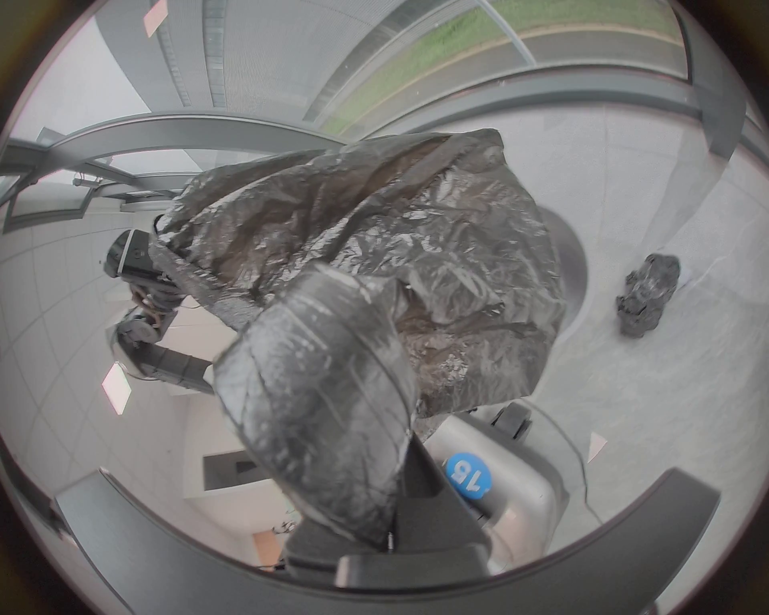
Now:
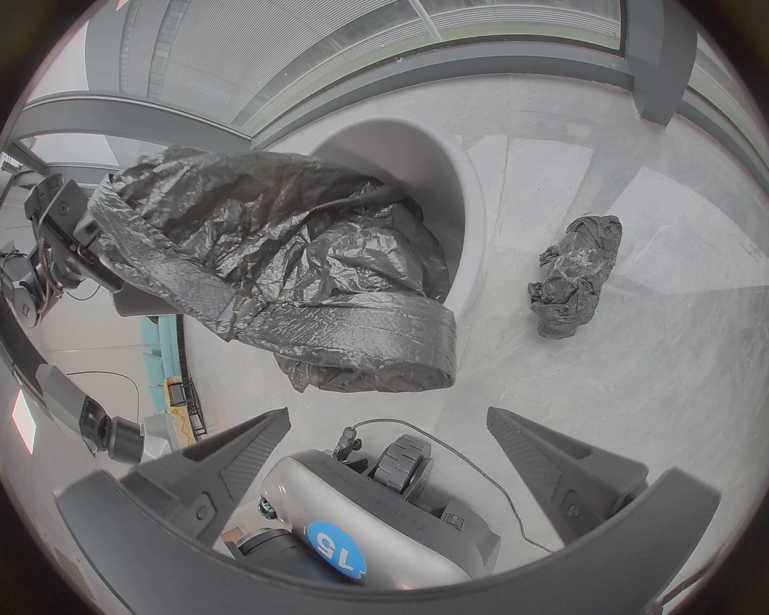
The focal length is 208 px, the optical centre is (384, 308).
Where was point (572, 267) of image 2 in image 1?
[644, 291]
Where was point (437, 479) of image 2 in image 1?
[532, 442]
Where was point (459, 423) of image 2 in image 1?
[556, 397]
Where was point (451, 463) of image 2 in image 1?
[545, 428]
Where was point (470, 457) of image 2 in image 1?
[560, 424]
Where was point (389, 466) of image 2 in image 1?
[506, 421]
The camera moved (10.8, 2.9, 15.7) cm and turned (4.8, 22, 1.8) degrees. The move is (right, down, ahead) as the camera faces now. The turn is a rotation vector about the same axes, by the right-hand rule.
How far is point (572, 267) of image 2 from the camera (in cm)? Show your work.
In image 1: (644, 291)
Lens distortion: too large to triangulate
Depth ~ 18.4 cm
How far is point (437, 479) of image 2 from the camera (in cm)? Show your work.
In image 1: (532, 442)
Lens distortion: too large to triangulate
Depth ~ 35.0 cm
